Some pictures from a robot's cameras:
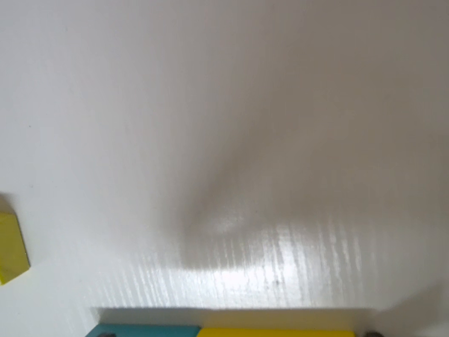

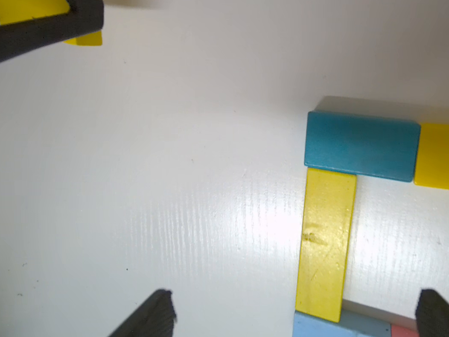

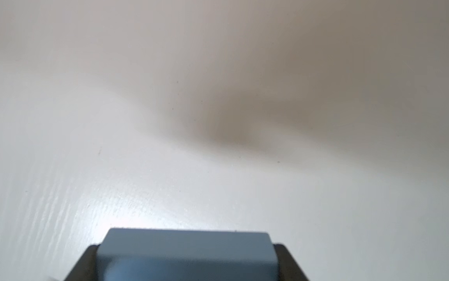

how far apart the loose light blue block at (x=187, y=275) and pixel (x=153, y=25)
about 116 mm
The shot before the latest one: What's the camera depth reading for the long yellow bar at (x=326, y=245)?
about 165 mm
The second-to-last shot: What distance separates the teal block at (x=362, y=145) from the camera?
about 141 mm
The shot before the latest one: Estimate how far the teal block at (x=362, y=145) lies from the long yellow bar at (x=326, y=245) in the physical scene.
about 61 mm
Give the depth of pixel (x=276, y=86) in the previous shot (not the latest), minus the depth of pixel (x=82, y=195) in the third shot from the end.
54 mm
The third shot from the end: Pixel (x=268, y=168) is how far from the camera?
about 88 mm
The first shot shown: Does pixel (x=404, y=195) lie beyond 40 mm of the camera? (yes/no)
yes
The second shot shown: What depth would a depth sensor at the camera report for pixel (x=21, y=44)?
about 137 mm
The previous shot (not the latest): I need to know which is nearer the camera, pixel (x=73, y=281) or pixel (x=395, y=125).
pixel (x=395, y=125)
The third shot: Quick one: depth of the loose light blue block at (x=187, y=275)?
about 85 mm
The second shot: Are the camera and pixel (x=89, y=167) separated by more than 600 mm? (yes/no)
no
